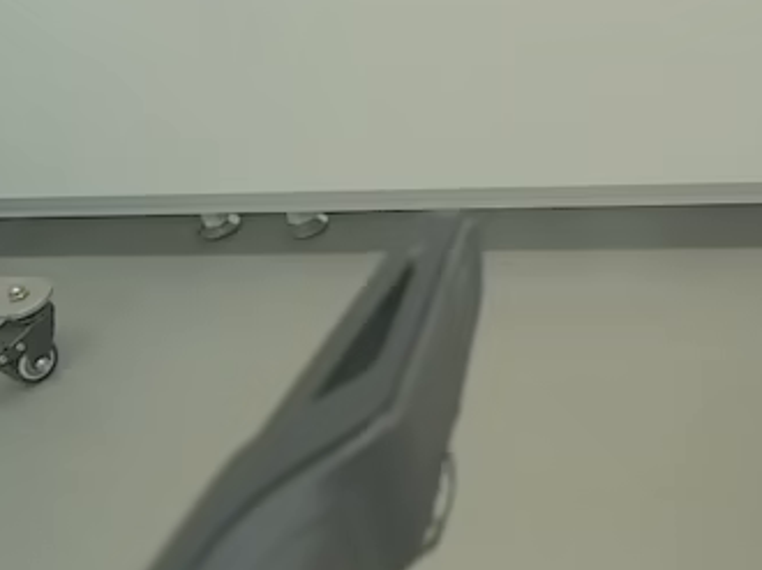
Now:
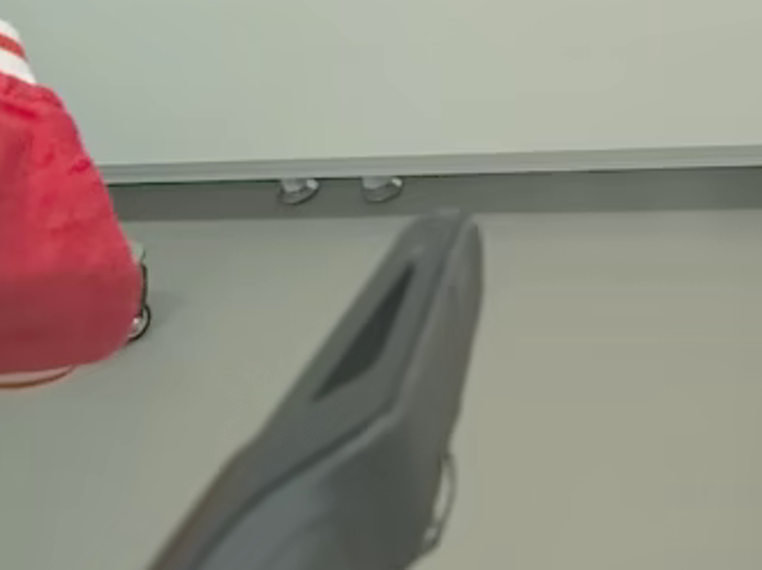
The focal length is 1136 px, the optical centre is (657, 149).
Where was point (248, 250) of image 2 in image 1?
[166, 287]
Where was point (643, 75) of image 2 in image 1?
[576, 111]
